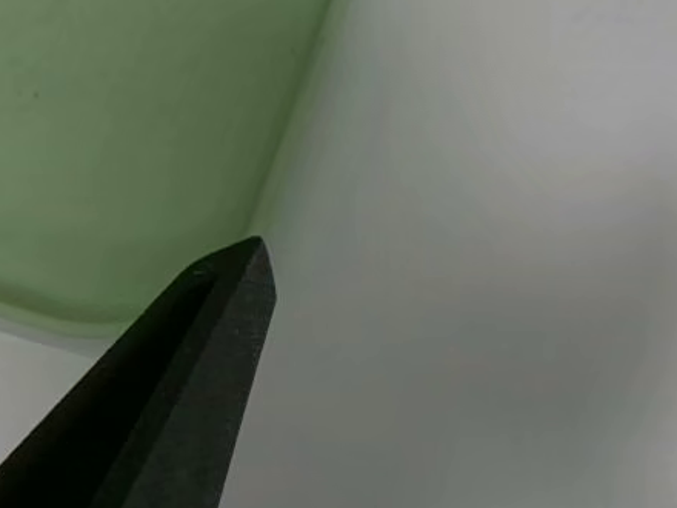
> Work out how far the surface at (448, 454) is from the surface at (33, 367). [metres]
0.092 m
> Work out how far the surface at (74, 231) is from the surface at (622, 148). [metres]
0.126 m
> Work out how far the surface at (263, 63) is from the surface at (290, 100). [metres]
0.011 m
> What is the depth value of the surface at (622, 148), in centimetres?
23.3 cm
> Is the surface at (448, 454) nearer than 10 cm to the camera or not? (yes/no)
No
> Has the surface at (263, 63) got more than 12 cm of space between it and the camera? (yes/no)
Yes
